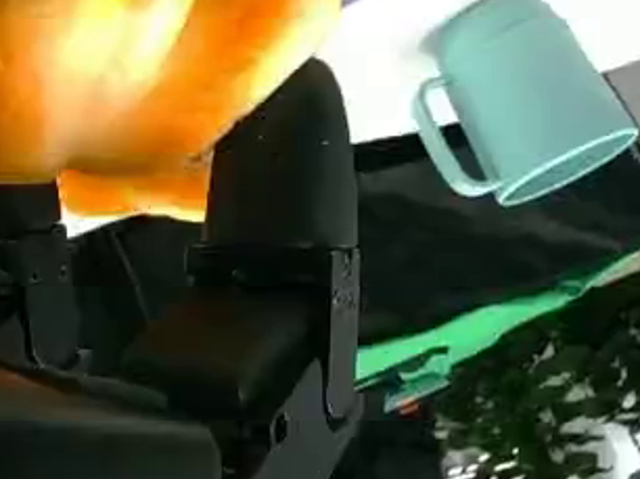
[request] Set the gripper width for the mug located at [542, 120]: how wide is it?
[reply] 9.2 cm
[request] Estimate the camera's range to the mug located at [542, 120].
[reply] 39.7 cm
